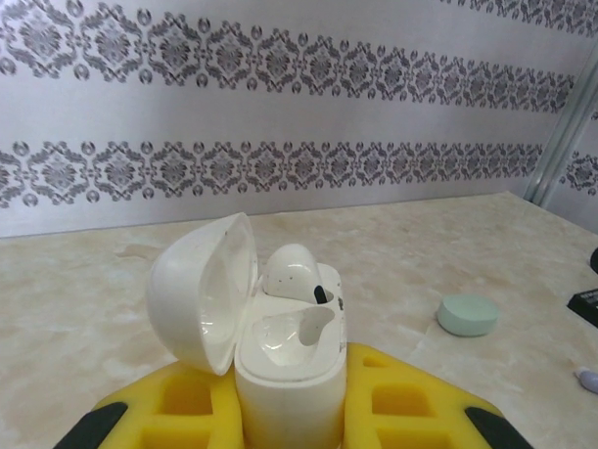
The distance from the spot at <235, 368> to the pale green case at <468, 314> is 36.3 centimetres.
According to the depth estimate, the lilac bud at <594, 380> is 34.0 centimetres from the camera.
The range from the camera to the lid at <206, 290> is 6.7 centimetres.
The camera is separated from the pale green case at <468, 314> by 37.7 centimetres.
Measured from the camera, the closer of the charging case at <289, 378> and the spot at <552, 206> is the charging case at <289, 378>.
